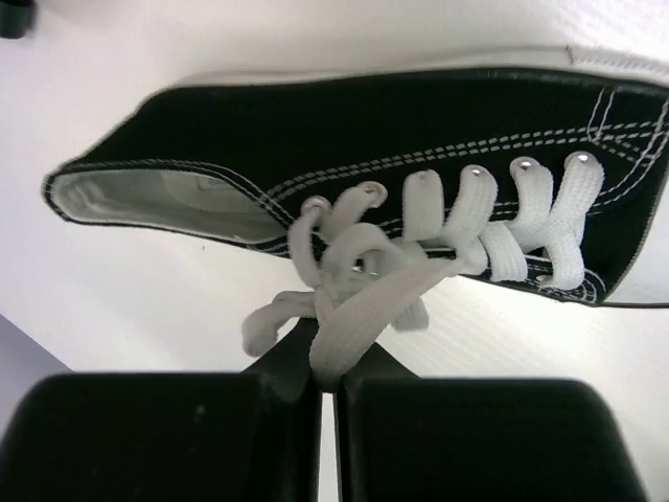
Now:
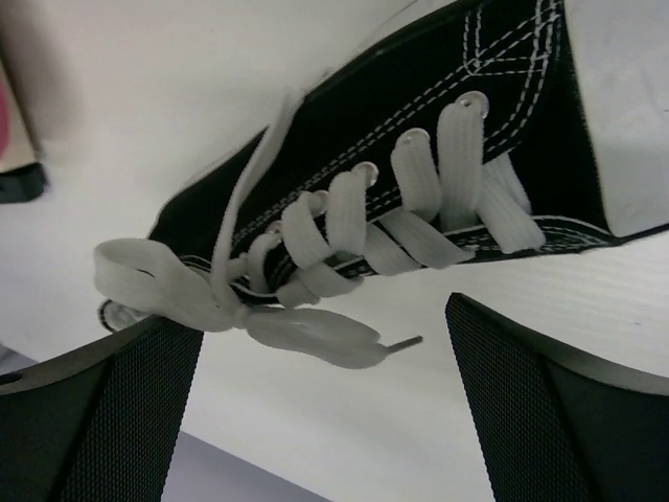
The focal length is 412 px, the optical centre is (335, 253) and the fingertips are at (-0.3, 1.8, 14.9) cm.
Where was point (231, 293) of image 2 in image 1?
[309, 239]
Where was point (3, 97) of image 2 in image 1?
out of view
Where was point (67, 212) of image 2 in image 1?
[39, 70]
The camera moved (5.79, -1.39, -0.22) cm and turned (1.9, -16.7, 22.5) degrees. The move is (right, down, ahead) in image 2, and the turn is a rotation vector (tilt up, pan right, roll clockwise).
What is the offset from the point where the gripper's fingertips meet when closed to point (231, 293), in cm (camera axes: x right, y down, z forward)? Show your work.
Same point in image 1: (309, 239)
Lens distortion: small
Corrected for the turn = (309, 239) rotated by (-1.9, 16.7, -22.5) degrees = (427, 240)
Disparity in x = 427 − 231 = 196 px
Pixels from centre = 427 − 335 = 92 px
Depth = (focal length × move right − pixels from centre × move ahead) ÷ disparity = (412 × 5.79 − 92 × (-0.22)) ÷ 196 = (2385.48 − (-20.24)) ÷ 196 = 2405.72 ÷ 196 = 12.3 cm
Right of the camera = (x − centre x) × depth ÷ focal length = (231 − 335) × 12.3 ÷ 412 = -3.1 cm
Down from the camera = (y − centre y) × depth ÷ focal length = (293 − 253) × 12.3 ÷ 412 = 1.2 cm
Offset = (right, down, depth) − fingertips = (-3.1, 1.2, 12.3) − (-0.3, 1.8, 14.9) = (-2.8, -0.6, -2.6) cm
Between the fingers? no
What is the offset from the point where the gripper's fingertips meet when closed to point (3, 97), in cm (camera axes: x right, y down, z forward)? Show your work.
Same point in image 1: out of view, so can't triangulate
Depth ≈ 21.9 cm
Right of the camera ≈ -17.9 cm
Down from the camera ≈ -8.4 cm
Offset = (right, down, depth) − fingertips = (-17.9, -8.4, 21.9) − (-0.3, 1.8, 14.9) = (-17.6, -10.2, 7.0) cm
Between the fingers? no
